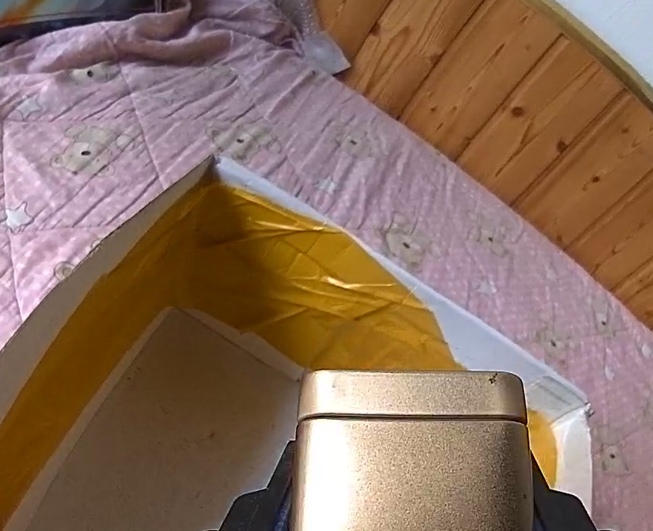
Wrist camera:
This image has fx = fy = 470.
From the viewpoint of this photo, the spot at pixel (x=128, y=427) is 22.1 cm away.
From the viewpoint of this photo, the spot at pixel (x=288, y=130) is 43.1 cm away.
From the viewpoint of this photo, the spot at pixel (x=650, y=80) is 39.3 cm away.
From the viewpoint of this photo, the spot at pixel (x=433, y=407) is 8.5 cm away.
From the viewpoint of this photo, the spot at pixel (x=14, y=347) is 12.4 cm away.
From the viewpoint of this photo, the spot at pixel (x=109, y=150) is 33.1 cm away.
